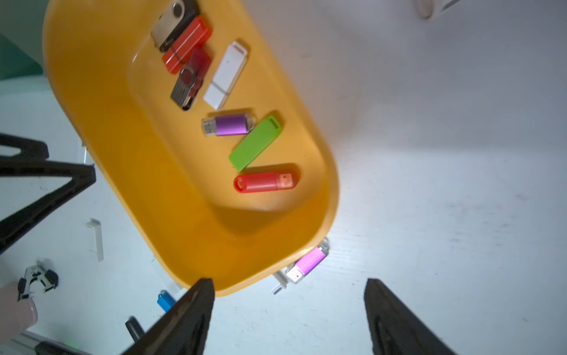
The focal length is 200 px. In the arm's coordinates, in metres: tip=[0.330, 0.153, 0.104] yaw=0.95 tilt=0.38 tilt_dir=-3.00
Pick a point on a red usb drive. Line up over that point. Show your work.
Red usb drive: at (195, 35)
Spot straight below the gripper: (299, 246)
Error right in the picture ≈ -0.104 m
Error up in the picture ≈ 0.147 m
Picture right, in the arm's axes = (cos(yaw), sin(yaw)) = (cos(0.95), sin(0.95)) = (0.582, 0.813)
Picture up, in the arm's axes = (-sin(yaw), cos(yaw)) = (-0.813, 0.582)
Move = error right · picture right + error up · picture up = -0.104 · (0.582, 0.813) + 0.147 · (-0.813, 0.582) = (-0.180, 0.001) m
Goal = tip + move = (0.330, 0.153) + (-0.180, 0.001) = (0.150, 0.154) m
Distance to move = √((-0.180)² + 0.001²) = 0.180 m
Lined up to begin with (within 0.02 m)? 0.180 ≥ 0.02, so no
